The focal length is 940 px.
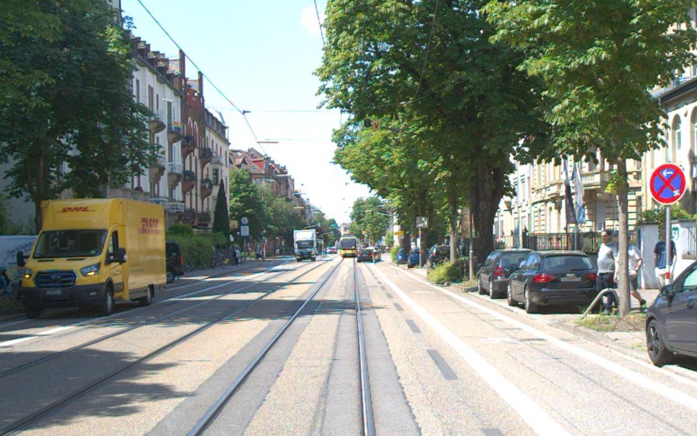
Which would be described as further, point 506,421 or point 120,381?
point 120,381

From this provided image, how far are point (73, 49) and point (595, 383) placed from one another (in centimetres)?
2717

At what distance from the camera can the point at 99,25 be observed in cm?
3496

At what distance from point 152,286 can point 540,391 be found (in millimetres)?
19086

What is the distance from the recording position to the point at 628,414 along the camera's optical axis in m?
8.29

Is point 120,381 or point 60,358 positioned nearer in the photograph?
point 120,381

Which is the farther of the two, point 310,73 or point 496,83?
point 310,73

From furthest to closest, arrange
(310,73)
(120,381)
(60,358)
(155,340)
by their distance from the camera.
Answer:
(310,73)
(155,340)
(60,358)
(120,381)

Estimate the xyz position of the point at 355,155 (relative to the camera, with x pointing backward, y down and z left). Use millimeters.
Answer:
(-68079, -4347, -516)

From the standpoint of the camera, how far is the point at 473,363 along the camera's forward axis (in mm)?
12035

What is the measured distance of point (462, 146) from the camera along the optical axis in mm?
36041

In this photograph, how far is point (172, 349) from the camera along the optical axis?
14129 millimetres

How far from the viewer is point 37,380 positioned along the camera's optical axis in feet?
36.8

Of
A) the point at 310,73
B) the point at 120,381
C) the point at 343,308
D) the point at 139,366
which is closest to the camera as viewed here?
the point at 120,381

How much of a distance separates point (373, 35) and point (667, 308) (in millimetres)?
23693

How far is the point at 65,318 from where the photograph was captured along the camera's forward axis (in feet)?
73.1

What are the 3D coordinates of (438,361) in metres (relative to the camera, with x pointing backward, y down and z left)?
(-12.13, 1.78, -1.18)

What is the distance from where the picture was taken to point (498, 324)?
18.6 metres

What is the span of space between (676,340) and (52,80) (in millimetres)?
25340

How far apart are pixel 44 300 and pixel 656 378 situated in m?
15.4

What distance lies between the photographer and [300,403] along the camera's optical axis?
30.3 ft

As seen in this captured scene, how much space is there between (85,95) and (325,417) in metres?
27.0

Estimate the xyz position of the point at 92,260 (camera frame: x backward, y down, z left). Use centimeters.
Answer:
(-2237, 97, 606)
